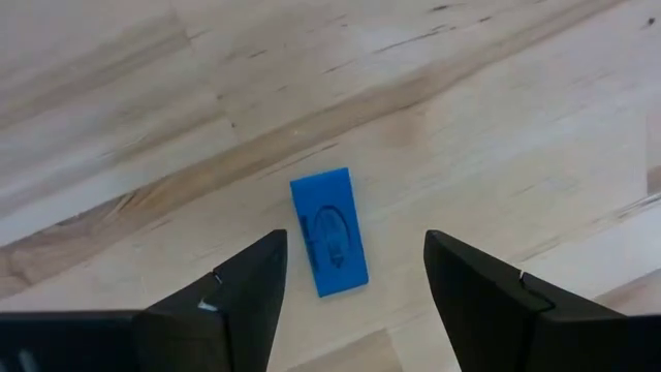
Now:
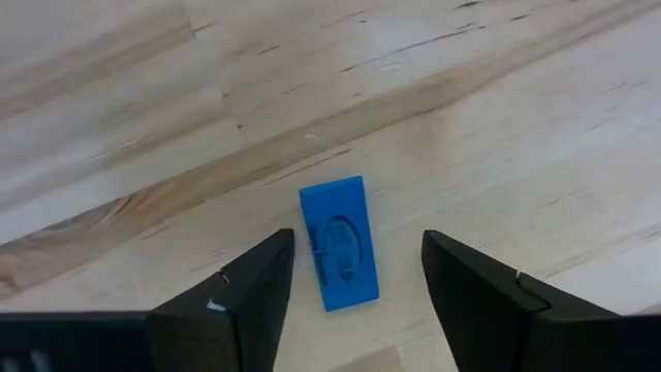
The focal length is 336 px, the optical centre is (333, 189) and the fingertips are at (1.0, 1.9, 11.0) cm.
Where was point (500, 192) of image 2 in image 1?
[479, 179]
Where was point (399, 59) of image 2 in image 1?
[378, 59]
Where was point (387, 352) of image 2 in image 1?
[378, 336]
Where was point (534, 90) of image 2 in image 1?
[505, 83]
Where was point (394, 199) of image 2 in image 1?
[378, 189]
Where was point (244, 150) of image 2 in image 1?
[238, 146]
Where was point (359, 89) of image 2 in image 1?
[342, 89]
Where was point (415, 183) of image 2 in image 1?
[398, 173]
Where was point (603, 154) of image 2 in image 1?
[572, 141]
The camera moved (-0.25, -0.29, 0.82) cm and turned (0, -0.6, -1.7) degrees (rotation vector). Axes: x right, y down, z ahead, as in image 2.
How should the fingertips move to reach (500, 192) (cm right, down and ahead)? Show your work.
Match in image 1: (479, 179)
Lens distortion: small
Corrected for the turn = (479, 179) rotated by (0, 0.6, 1.7) degrees = (483, 183)
Disparity in x = 483 - 500 = -17 px
Pixels from centre = 483 - 333 = 150 px
Depth = (focal length · move right - pixels from centre · move ahead) / disparity = (336 · (-0.25) - 150 · 0.82) / (-17) = (-84 - 123) / (-17) = -207 / (-17) = 12.2 cm
Right of the camera = (x - centre x) · depth / focal length = (500 - 333) · 12.2 / 336 = 6.1 cm
Down from the camera = (y - centre y) · depth / focal length = (192 - 189) · 12.2 / 336 = 0.1 cm
Offset = (right, down, depth) - fingertips = (6.1, 0.1, 12.2) - (1.0, 1.9, 11.0) = (5.1, -1.8, 1.2) cm
If I closed now, would that point be between the fingertips? no
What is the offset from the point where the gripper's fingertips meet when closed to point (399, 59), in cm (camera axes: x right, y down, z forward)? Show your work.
Match in image 1: (378, 59)
Lens distortion: small
Corrected for the turn = (378, 59) rotated by (0, 0.6, 1.7) degrees = (385, 60)
Disparity in x = 385 - 399 = -14 px
Pixels from centre = 385 - 333 = 52 px
Depth = (focal length · move right - pixels from centre · move ahead) / disparity = (336 · (-0.25) - 52 · 0.82) / (-14) = (-84 - 42.64) / (-14) = -126.64 / (-14) = 9.0 cm
Right of the camera = (x - centre x) · depth / focal length = (399 - 333) · 9.0 / 336 = 1.8 cm
Down from the camera = (y - centre y) · depth / focal length = (59 - 189) · 9.0 / 336 = -3.5 cm
Offset = (right, down, depth) - fingertips = (1.8, -3.5, 9.0) - (1.0, 1.9, 11.0) = (0.8, -5.4, -2.0) cm
If I closed now, would that point be between the fingertips? no
